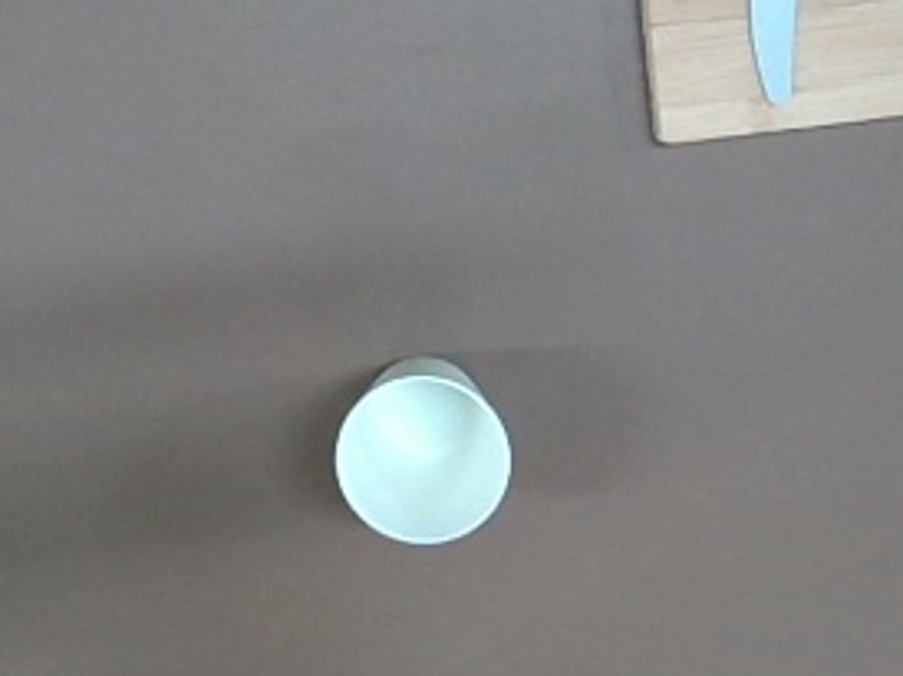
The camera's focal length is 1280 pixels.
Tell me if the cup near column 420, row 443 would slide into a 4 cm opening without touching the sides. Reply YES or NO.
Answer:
NO
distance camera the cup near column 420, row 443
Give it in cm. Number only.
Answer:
56.9
